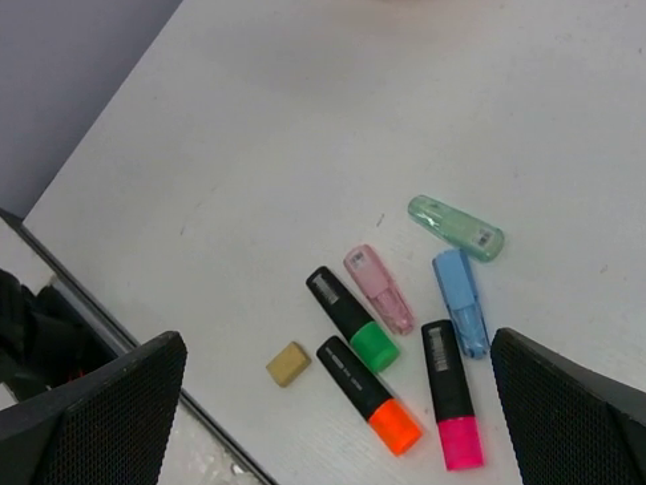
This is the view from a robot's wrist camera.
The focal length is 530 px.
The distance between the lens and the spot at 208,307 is 20 inches.
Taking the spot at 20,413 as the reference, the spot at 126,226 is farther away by 20 inches.
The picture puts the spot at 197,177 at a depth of 23 inches.
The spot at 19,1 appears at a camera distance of 25 inches.
